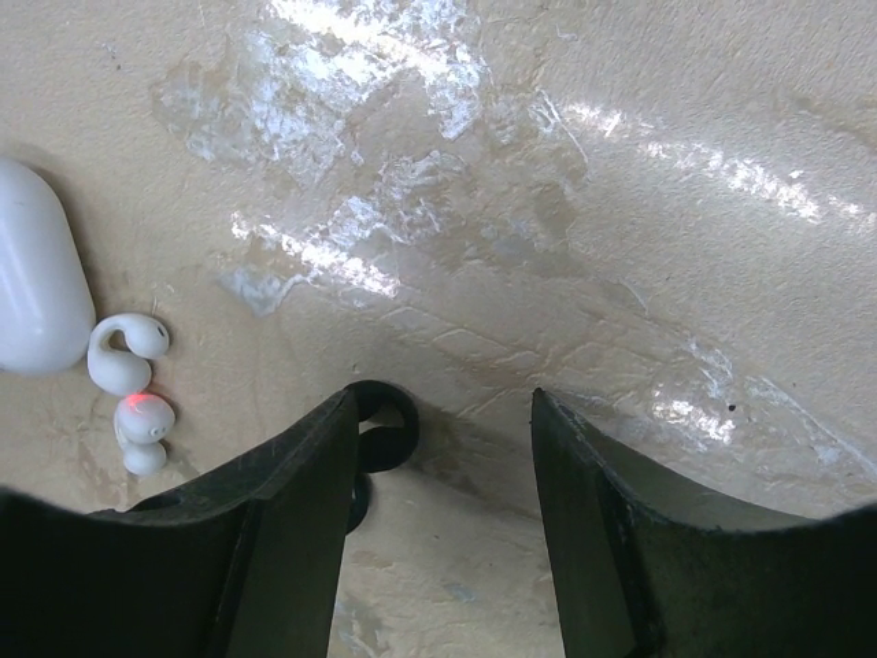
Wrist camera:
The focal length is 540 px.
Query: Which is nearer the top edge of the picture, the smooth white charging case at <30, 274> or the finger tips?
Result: the smooth white charging case at <30, 274>
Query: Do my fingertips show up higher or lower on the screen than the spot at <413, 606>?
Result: higher
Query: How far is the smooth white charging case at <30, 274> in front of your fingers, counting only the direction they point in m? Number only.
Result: 0.032
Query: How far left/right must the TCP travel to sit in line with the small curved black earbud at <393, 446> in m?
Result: 0.015 left
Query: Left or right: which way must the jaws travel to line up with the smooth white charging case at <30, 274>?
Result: left
